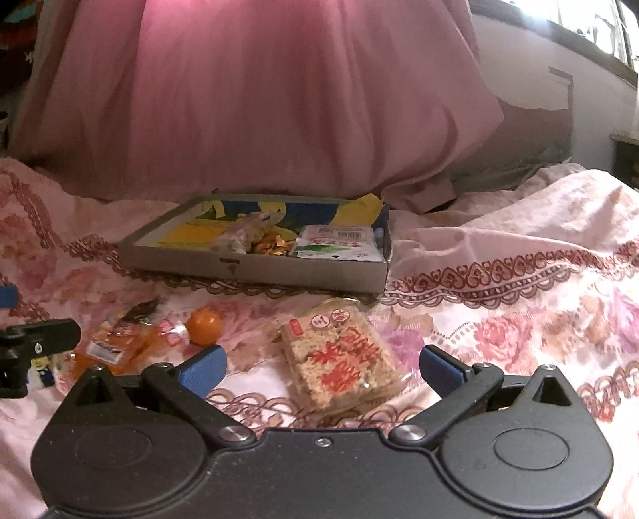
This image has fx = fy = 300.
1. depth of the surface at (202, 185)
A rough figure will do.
around 64 centimetres
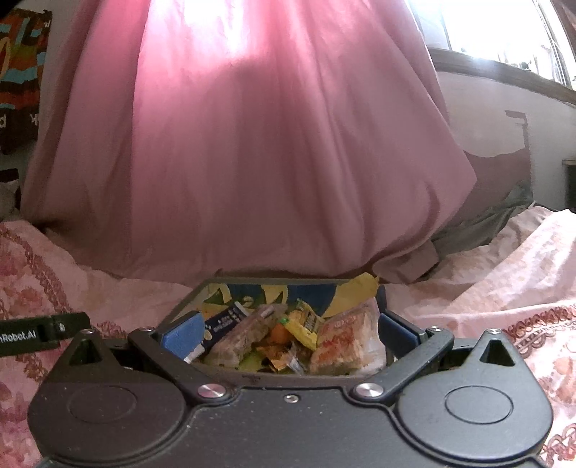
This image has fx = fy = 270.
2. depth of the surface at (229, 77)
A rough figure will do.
around 59 centimetres
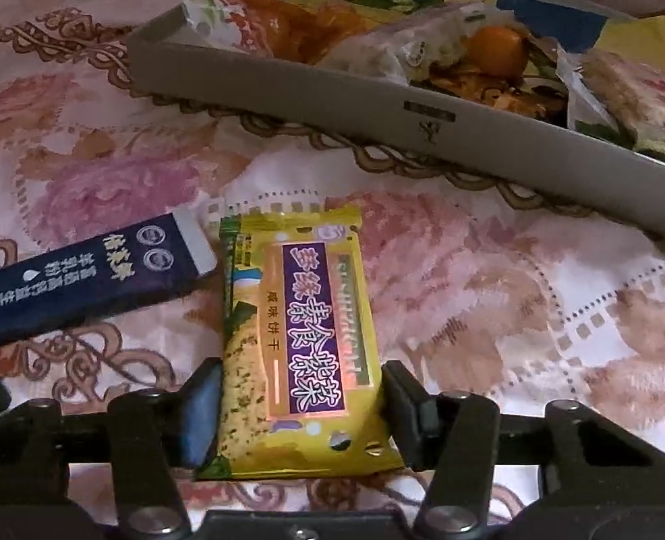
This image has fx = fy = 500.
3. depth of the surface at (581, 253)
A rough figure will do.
around 19 centimetres
